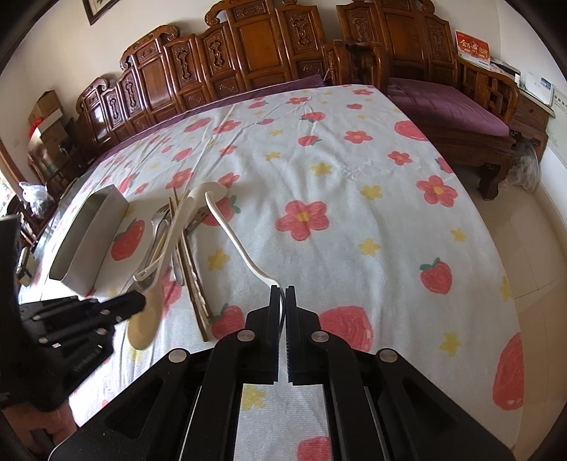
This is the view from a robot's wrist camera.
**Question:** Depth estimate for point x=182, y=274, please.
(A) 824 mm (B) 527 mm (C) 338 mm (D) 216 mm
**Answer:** D

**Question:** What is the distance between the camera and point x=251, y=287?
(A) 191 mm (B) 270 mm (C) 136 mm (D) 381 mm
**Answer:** A

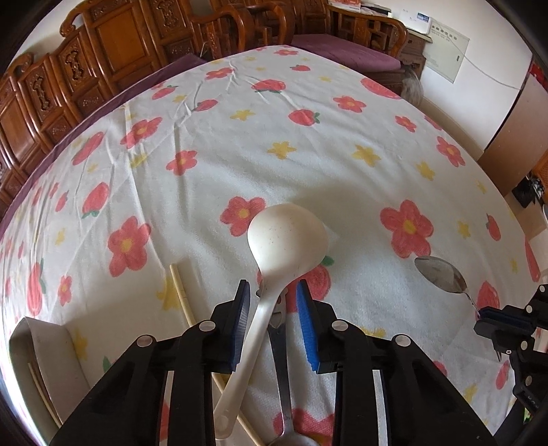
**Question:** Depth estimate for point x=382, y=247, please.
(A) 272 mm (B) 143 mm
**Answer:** B

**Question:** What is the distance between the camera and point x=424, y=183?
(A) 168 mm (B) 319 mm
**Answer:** A

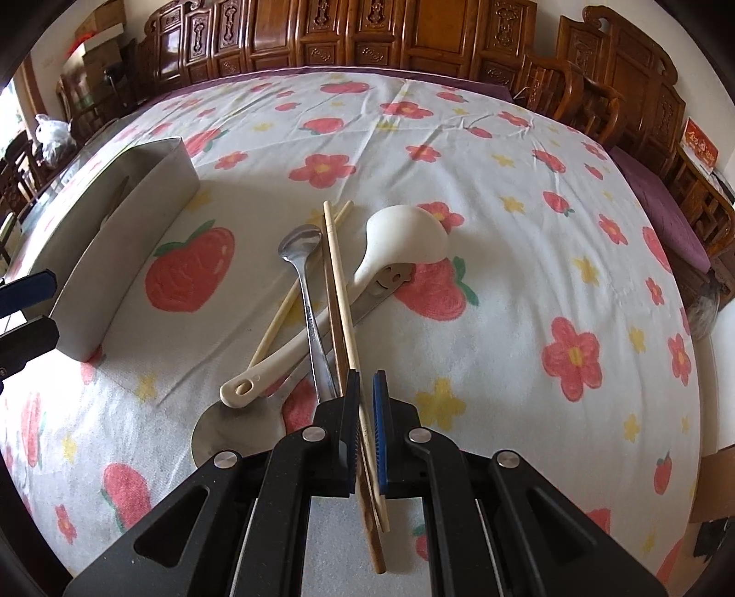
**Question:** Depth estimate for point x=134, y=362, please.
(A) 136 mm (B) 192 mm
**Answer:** A

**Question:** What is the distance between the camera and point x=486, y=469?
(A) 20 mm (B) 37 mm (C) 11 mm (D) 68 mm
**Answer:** D

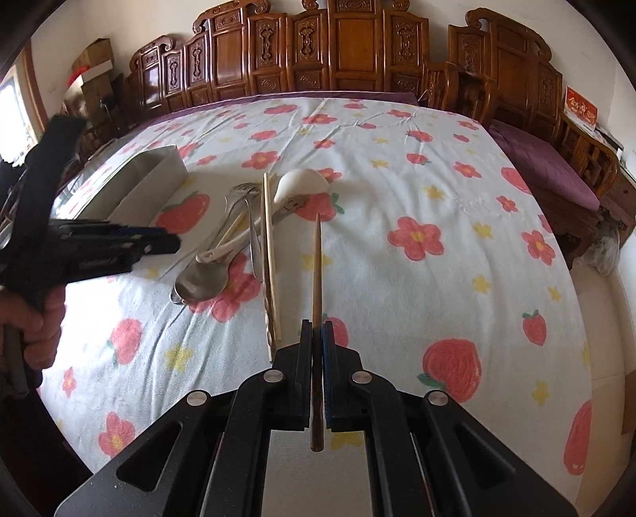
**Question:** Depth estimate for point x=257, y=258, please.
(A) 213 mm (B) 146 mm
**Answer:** A

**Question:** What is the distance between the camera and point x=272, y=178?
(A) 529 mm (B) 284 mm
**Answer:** B

